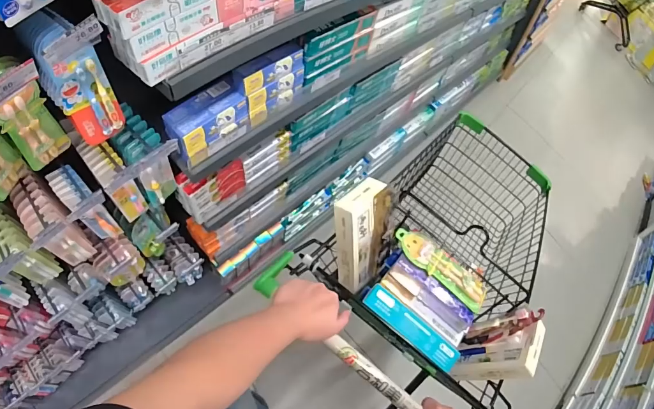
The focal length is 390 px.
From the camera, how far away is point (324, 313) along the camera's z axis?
54.1 cm

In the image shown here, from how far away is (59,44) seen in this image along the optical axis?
35.7cm

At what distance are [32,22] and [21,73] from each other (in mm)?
150

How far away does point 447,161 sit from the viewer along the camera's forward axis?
1243 mm

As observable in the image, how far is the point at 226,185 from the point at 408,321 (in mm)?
530

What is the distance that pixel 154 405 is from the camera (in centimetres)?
24.6

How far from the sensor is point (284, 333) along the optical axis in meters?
0.468

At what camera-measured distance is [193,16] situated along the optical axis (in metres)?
0.508

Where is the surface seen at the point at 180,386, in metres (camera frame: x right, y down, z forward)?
(-0.115, 0.148, 0.278)

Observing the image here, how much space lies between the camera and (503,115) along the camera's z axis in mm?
2086

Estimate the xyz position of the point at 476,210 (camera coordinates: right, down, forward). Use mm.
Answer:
(506, 9, 1257)

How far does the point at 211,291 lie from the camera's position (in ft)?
4.303

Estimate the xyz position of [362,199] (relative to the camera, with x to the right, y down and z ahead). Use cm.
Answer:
(6.6, -0.9, 72.9)

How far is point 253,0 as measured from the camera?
1.867 feet
